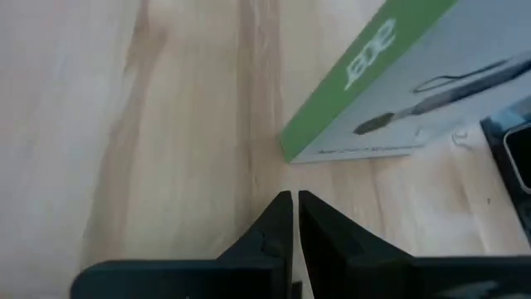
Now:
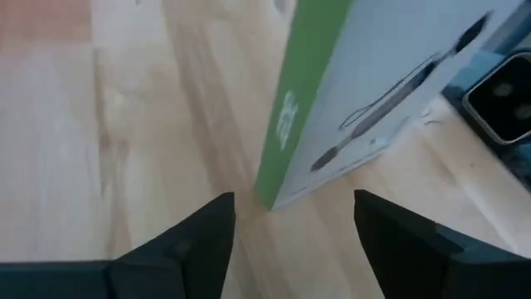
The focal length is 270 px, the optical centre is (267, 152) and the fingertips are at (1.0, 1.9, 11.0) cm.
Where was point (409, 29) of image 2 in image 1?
out of view
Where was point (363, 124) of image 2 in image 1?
[430, 102]
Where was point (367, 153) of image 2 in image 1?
[404, 143]
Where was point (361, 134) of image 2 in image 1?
[421, 112]
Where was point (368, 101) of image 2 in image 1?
[455, 72]
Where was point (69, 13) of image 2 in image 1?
out of view
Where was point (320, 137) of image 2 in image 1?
[389, 93]
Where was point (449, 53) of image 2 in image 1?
out of view
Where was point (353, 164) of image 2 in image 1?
[386, 149]
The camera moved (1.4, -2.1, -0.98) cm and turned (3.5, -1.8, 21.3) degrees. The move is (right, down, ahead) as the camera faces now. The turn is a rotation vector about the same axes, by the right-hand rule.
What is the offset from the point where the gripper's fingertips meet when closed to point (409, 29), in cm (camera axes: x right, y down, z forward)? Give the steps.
Same point in image 1: out of view, so can't triangulate
Depth by eye ≈ 6.8 cm
Right of the camera = (x - centre x) * depth / focal length = (409 - 267) * 6.8 / 270 = 3.6 cm
Down from the camera = (y - centre y) * depth / focal length = (29 - 152) * 6.8 / 270 = -3.1 cm
Offset = (right, down, depth) - fingertips = (3.6, -3.1, 6.8) - (1.0, 1.9, 11.0) = (2.6, -5.0, -4.2) cm
Between the fingers? no
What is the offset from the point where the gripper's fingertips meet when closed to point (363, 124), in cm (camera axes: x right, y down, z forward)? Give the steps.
Same point in image 1: (430, 102)
Lens distortion: small
Corrected for the turn = (430, 102) rotated by (-3.5, 1.8, -21.3) degrees = (412, 61)
Shift in y = 61 - 124 = -63 px
Pixels from centre = 61 - 152 = -91 px
Depth = (focal length * move down - pixels from centre * move ahead) / shift = (270 * (-2.1) - (-91) * (-0.98)) / (-63) = (-567 - 89.18) / (-63) = -656.18 / (-63) = 10.4 cm
Right of the camera = (x - centre x) * depth / focal length = (363 - 267) * 10.4 / 270 = 3.7 cm
Down from the camera = (y - centre y) * depth / focal length = (124 - 152) * 10.4 / 270 = -1.1 cm
Offset = (right, down, depth) - fingertips = (3.7, -1.1, 10.4) - (1.0, 1.9, 11.0) = (2.7, -3.0, -0.6) cm
Between the fingers? no
